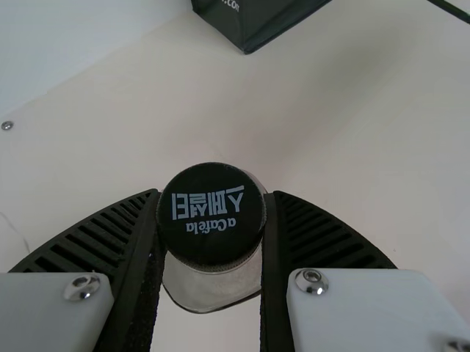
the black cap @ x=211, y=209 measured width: 4 cm
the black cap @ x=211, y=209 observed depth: 10 cm
